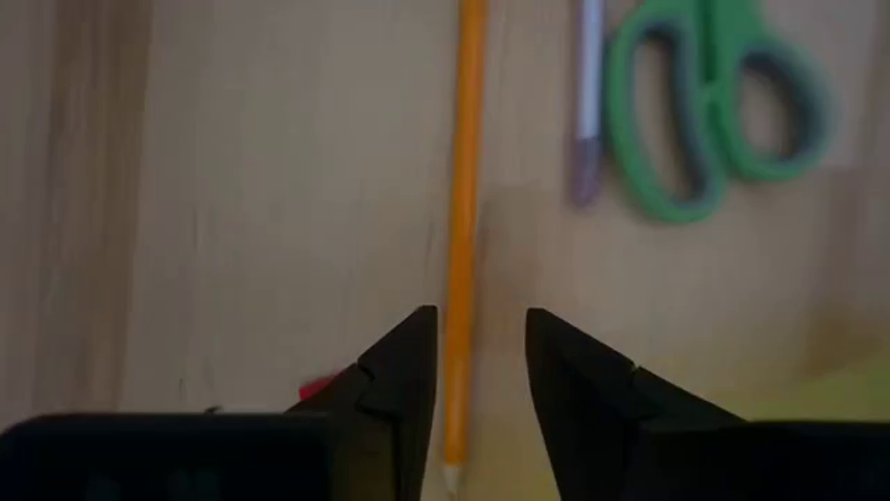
Question: Within 4.2 centimeters, is the end effector aimed at the orange pencil at (463, 209)? Yes or no?
Answer: yes

Question: can u tell if the purple pen at (588, 102) is left or right of gripper
Answer in a sentence.
Answer: Relative to my fingers, the purple pen at (588, 102) is on my right.

Question: How much farther forward along the gripper's pointing direction is the purple pen at (588, 102) than the fingertips, in cm? Answer in a sentence.
Answer: The purple pen at (588, 102) lies ahead of the gripper tips, along the gripper axis, by 7.2 centimeters.

